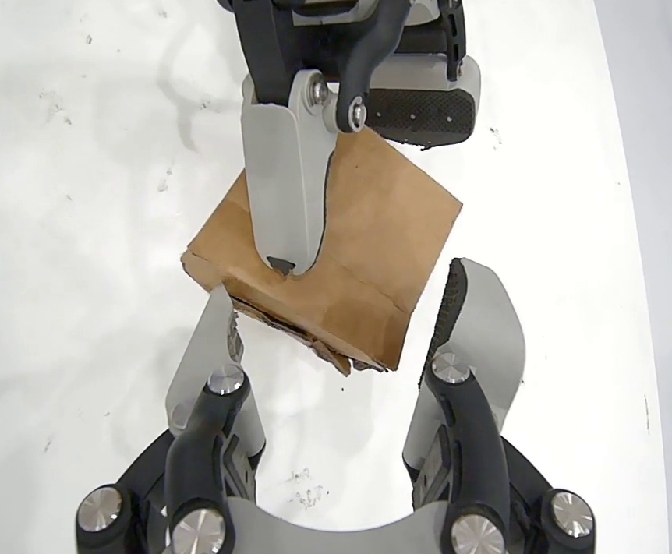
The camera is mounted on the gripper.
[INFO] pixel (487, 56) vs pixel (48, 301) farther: pixel (487, 56)
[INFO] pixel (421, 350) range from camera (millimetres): 242
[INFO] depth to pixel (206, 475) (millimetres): 66
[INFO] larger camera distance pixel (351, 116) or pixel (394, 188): pixel (394, 188)
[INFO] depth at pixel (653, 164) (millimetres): 1350
